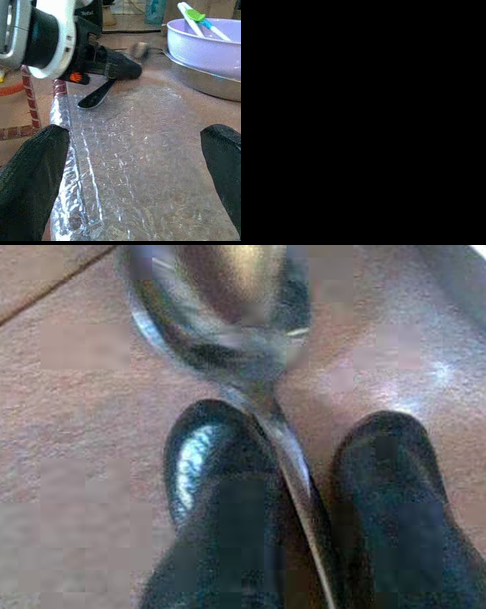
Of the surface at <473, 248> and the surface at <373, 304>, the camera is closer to the surface at <473, 248>.
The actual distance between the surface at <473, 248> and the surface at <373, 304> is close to 0.034 m.
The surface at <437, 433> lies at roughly 0.125 m from the camera.
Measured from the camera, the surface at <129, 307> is 0.131 m away.
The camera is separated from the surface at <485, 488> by 0.120 m.
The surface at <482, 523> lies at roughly 0.115 m from the camera.
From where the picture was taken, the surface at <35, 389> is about 0.121 m away.
